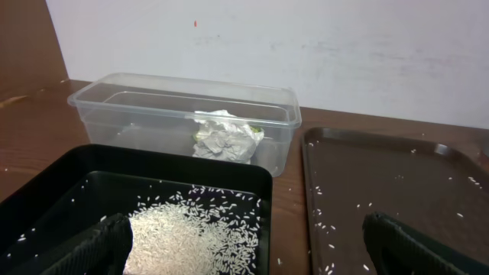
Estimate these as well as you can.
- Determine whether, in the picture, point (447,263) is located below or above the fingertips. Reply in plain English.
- Point (447,263) appears below the fingertips in the picture.
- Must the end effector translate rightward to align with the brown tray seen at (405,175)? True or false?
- true
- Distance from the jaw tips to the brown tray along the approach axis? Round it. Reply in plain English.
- 10 inches ahead.
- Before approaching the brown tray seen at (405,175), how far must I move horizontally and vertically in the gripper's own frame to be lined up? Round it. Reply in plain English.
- Shift 10 inches to the right and 6 inches down.
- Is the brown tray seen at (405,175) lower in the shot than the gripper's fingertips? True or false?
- False.
